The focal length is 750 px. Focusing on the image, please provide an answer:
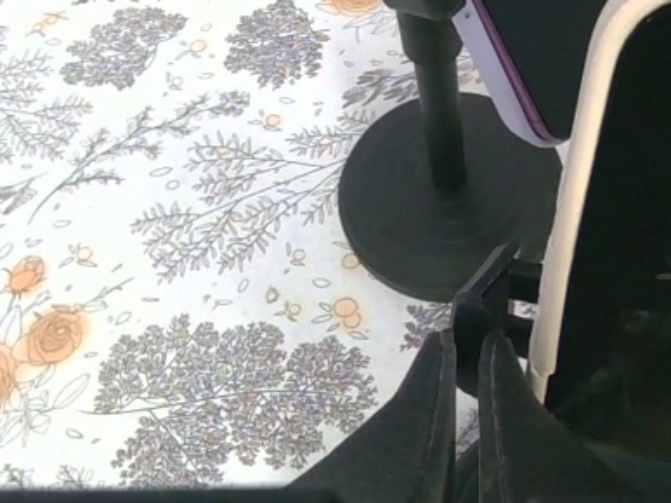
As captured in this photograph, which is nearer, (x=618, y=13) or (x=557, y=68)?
(x=618, y=13)

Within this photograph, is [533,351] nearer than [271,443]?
Yes

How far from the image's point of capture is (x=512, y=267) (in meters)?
0.148

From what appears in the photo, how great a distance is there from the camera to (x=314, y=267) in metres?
0.374

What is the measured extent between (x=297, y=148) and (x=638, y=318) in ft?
0.994

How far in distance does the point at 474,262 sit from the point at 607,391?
0.216 meters

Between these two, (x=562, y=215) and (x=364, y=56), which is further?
(x=364, y=56)

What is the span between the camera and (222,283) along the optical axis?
0.381 metres

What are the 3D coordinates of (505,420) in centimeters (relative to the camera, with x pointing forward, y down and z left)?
(9.8, 2.3, -2.3)

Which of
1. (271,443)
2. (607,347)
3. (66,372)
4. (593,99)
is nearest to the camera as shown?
(593,99)

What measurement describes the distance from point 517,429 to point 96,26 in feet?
1.434

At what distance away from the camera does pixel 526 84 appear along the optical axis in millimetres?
191

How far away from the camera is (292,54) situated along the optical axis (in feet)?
1.418

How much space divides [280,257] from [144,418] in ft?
0.316

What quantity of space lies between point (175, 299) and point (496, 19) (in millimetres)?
247

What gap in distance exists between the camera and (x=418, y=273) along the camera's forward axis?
13.67 inches

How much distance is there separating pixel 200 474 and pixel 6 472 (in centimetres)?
9.0

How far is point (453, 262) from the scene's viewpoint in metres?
0.343

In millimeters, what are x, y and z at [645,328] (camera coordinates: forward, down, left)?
(118, 13, -52)

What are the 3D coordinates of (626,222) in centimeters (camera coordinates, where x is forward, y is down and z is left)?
(10.8, -0.4, -4.4)

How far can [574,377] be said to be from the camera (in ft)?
0.414

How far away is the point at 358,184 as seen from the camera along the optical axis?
372mm

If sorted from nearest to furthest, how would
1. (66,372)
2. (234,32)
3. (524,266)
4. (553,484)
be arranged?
(553,484) < (524,266) < (66,372) < (234,32)
